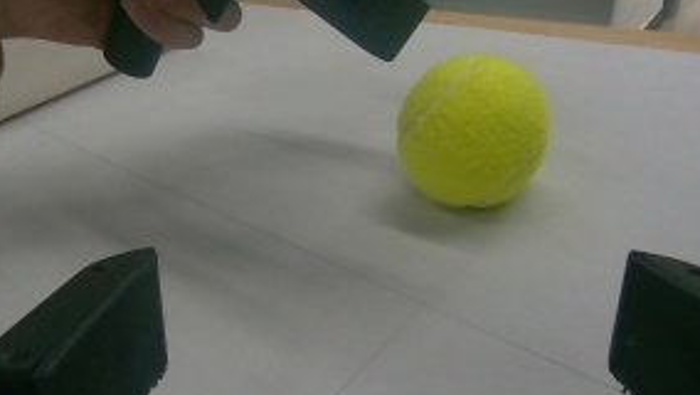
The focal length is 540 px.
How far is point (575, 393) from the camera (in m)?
0.170
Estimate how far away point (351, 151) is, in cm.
30.9
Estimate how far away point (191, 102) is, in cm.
39.6
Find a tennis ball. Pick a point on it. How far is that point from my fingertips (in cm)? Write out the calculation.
Where the fingertips would meet: pixel (379, 280), depth ≈ 11.2 cm
Tennis ball: pixel (474, 117), depth ≈ 21.3 cm
Forward = object depth − fingertip depth = 21.3 − 11.2 = 10.1 cm
Right of the fingertips ≈ 4.6 cm
Down from the fingertips ≈ -5.9 cm
Distance = √(forward² + right² + down²) = √(10.1² + 4.6² + (-5.9)²) = 12.6 cm
